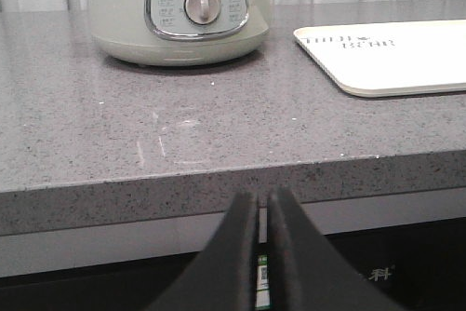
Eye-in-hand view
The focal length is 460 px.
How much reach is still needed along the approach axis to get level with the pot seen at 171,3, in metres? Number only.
0.419

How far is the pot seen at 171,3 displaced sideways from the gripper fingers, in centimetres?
left: 9.2

